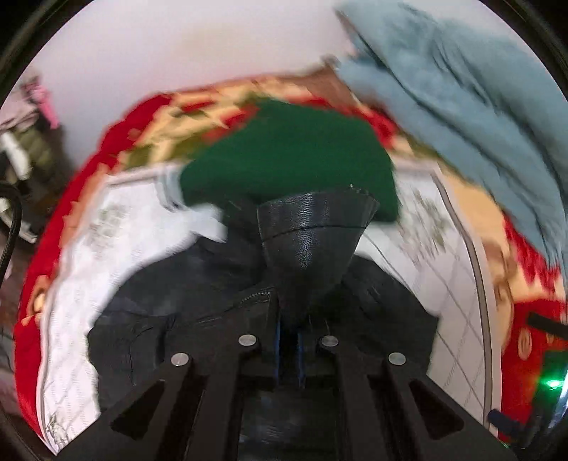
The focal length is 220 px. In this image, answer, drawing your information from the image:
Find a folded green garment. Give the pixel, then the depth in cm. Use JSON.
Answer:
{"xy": [294, 155], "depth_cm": 32.3}

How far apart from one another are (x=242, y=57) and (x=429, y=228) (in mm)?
1024

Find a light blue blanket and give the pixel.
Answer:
(461,88)

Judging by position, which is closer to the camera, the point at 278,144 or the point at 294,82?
the point at 278,144

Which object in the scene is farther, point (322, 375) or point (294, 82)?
point (294, 82)

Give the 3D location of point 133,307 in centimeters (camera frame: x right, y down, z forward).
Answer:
(-21.8, 9.5, 24.7)

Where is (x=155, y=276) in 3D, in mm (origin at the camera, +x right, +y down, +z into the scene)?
(-190, 52, 274)

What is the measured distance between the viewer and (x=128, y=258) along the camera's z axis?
29.9cm

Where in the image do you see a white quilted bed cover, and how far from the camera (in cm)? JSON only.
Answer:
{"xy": [106, 227], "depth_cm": 34.5}

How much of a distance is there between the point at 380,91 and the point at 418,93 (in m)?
0.127

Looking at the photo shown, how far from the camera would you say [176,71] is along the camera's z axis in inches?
28.60

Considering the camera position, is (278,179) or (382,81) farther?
(382,81)

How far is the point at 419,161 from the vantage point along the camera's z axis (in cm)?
39.7

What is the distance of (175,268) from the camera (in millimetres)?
281

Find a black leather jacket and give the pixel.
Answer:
(170,319)

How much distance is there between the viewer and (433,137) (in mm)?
422

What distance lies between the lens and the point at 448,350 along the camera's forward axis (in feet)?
0.638

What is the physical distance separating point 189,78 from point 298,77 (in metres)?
0.559

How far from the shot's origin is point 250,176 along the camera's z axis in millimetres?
316

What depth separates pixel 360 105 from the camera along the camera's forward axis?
56.7cm

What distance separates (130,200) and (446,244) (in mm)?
614
